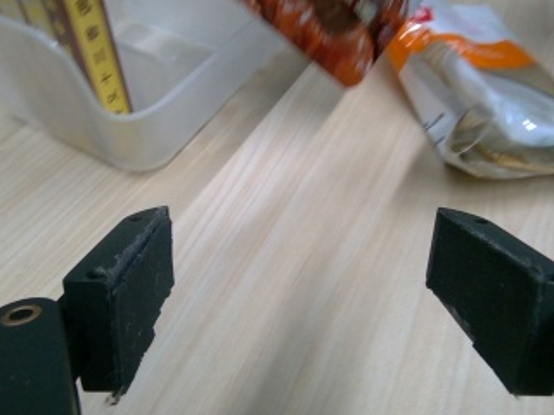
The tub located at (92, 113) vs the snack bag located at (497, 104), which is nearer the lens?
Closer: the tub
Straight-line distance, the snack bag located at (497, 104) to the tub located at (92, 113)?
21 cm
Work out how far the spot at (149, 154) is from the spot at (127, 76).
4 cm or so.
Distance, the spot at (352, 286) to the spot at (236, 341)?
That's roughly 6 cm.
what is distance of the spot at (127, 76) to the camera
Close to 20 cm.
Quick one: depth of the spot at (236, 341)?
Around 17 cm.
